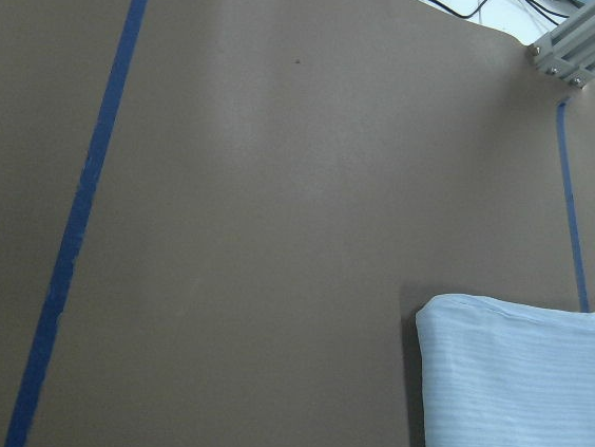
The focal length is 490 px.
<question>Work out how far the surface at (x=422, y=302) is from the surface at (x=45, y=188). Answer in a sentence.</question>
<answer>Measured in 3D, the distance from the surface at (x=422, y=302) to the surface at (x=45, y=188) is 25.5 centimeters.</answer>
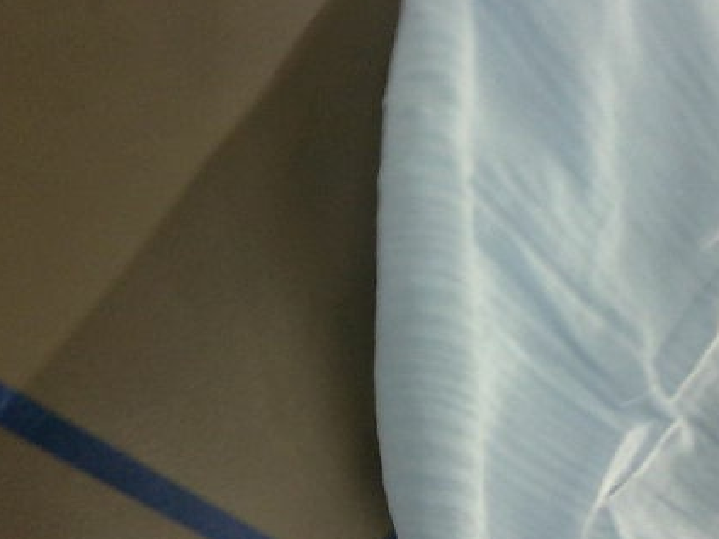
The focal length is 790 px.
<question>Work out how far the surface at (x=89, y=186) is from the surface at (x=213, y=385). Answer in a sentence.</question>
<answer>Measured in 3D, the distance from the surface at (x=89, y=186) to the surface at (x=213, y=385) is 6.5 centimeters.</answer>
